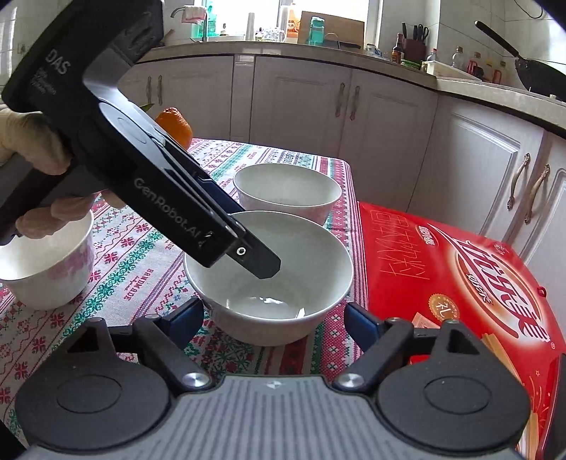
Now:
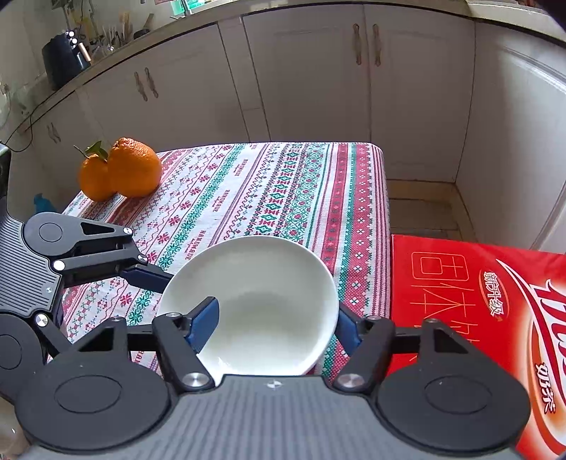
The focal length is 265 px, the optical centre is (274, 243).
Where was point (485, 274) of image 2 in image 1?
[420, 227]
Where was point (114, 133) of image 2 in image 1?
hidden
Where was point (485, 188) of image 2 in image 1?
hidden
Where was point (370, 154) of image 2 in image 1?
[342, 164]
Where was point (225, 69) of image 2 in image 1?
[227, 96]
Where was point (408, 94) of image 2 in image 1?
[371, 147]
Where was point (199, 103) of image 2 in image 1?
[195, 120]
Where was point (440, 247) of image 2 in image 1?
[389, 211]
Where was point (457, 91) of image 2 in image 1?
[413, 150]
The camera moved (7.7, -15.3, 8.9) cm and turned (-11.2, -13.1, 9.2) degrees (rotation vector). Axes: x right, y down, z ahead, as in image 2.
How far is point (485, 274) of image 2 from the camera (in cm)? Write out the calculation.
Match in image 1: (420, 227)
Lens distortion: too large to triangulate
Estimated depth ≈ 18.5 cm
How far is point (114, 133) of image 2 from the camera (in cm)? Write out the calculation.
Match in image 1: hidden, so can't triangulate
Estimated depth ≈ 104.4 cm
